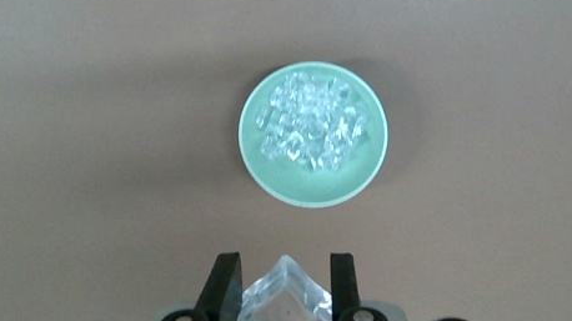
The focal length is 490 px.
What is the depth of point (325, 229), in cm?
51.2
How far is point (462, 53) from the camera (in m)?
0.47
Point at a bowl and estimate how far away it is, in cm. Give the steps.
Pixel: (286, 181)
Endpoints: (239, 134), (387, 134)
Span in pixels = 387 − 239 = 148 px
Physical span ≈ 13.7 cm
Depth = focal length × physical span ÷ span in pixels = 490 × 13.7 ÷ 148 = 45.4 cm
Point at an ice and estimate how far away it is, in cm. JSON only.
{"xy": [286, 310], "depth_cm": 18.4}
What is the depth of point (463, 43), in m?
0.47
